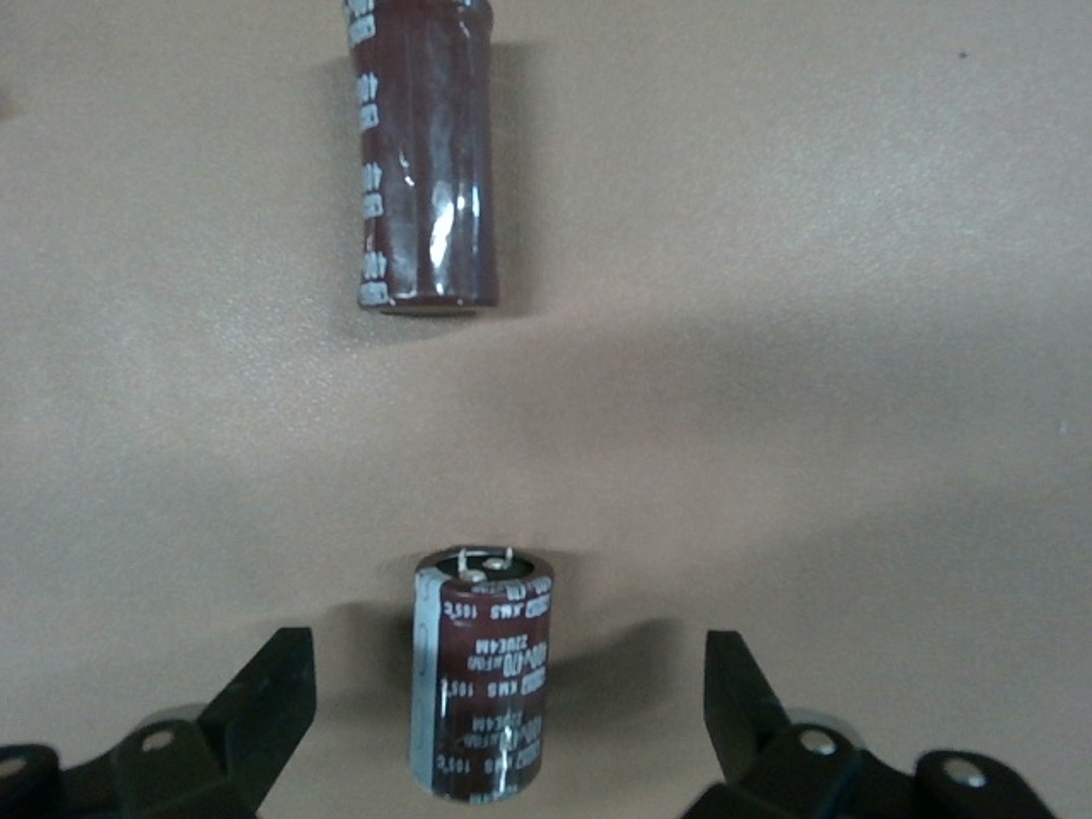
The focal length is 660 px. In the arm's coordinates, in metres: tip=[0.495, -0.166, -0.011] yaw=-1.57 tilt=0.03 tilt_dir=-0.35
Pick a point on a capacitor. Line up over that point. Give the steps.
Capacitor: at (483, 596)
Where the gripper would land: (509, 666)
Offset right in the picture ≈ -0.003 m
Offset up in the picture ≈ 0.028 m
Picture right, in the arm's axes = (cos(yaw), sin(yaw)) = (cos(-1.57), sin(-1.57)) = (0.001, -1.000)
Picture up, in the arm's axes = (-sin(yaw), cos(yaw)) = (1.000, 0.001)
Move = offset right × picture right + offset up × picture up = -0.003 × (0.001, -1.000) + 0.028 × (1.000, 0.001) = (0.028, 0.003) m
Goal = tip + move = (0.495, -0.166) + (0.028, 0.003) = (0.523, -0.163) m
Length of the move = √(0.028² + 0.003²) = 0.028 m
Lined up before the move (within 0.02 m)? 0.028 ≥ 0.02, so no
